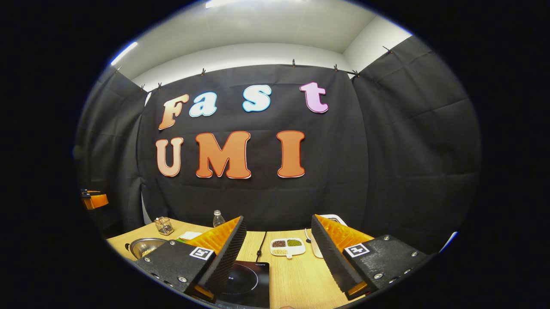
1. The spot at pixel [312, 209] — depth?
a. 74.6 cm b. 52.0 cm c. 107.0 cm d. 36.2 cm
a
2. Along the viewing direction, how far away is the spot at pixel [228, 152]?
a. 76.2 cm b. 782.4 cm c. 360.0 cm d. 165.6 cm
a
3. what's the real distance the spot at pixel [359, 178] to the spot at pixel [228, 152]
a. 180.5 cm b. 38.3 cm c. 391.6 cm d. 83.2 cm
d
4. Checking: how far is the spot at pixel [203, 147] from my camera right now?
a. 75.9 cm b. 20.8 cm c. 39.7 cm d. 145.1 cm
a
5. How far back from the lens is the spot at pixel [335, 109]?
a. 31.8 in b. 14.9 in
a
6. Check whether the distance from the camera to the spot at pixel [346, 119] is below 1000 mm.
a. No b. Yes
b
